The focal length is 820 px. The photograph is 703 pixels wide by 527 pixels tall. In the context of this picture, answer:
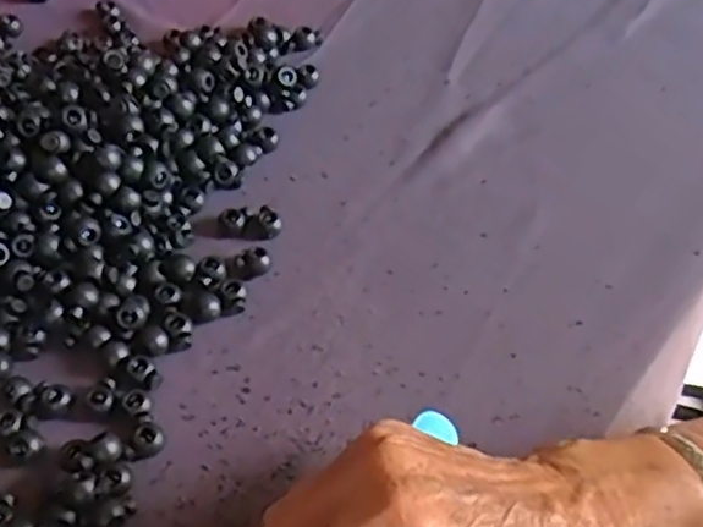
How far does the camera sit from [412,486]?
9.71 inches

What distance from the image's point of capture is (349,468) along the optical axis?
26.4cm

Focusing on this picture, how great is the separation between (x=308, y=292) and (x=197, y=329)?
0.201ft

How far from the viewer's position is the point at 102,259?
42.1 cm

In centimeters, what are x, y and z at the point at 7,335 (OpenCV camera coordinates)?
(-17.1, 3.7, 40.4)

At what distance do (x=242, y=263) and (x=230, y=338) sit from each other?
1.69 inches

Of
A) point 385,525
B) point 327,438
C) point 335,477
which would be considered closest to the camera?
point 385,525

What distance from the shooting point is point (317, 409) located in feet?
1.289

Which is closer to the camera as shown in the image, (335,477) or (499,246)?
(335,477)

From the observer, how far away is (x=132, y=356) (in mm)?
397

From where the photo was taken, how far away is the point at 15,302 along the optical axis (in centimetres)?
40.9

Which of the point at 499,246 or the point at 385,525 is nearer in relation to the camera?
the point at 385,525

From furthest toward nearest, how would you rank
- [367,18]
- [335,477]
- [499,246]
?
1. [367,18]
2. [499,246]
3. [335,477]

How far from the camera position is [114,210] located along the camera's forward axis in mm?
430

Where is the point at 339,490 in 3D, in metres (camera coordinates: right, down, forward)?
(-0.004, 0.072, 0.256)

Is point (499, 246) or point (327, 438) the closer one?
point (327, 438)

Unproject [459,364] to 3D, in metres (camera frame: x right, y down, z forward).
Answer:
(0.054, 0.051, 0.407)

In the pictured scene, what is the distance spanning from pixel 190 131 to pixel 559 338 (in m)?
0.232

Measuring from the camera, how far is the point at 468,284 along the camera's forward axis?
0.436 metres

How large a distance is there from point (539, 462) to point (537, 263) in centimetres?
17.8

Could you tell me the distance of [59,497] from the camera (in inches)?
13.96

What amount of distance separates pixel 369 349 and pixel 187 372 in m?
0.091

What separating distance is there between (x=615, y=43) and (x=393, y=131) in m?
0.162
